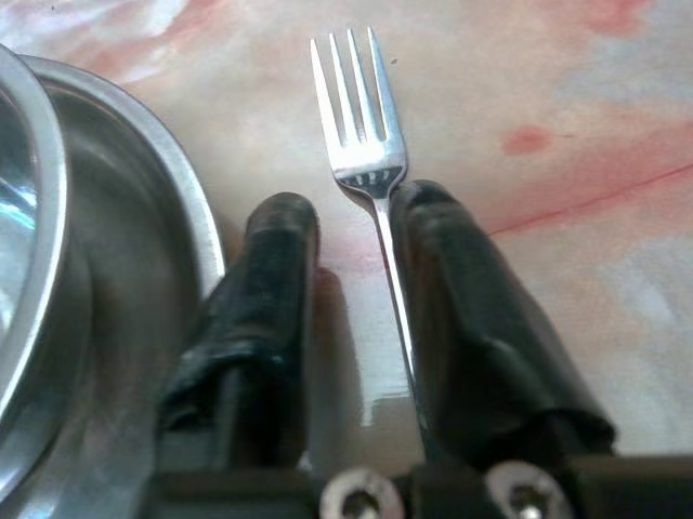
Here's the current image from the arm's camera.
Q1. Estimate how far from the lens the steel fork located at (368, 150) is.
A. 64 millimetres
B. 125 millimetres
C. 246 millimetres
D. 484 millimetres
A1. B

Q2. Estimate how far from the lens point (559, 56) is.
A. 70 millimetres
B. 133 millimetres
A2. B

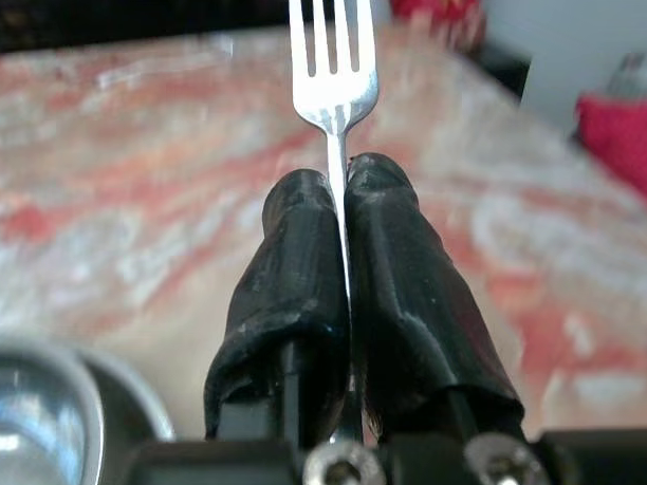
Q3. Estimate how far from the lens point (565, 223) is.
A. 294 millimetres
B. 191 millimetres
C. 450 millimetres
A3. A

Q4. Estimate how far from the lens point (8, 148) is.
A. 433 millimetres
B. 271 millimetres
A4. A

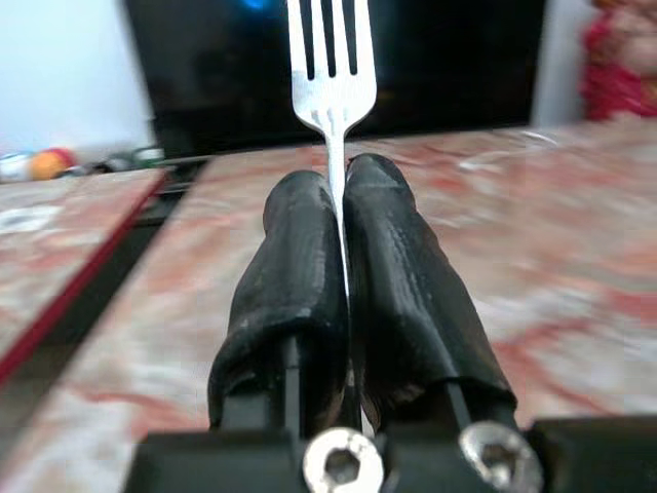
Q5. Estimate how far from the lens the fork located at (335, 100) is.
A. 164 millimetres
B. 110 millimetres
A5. B

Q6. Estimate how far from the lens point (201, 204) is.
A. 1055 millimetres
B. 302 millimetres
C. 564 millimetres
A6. C

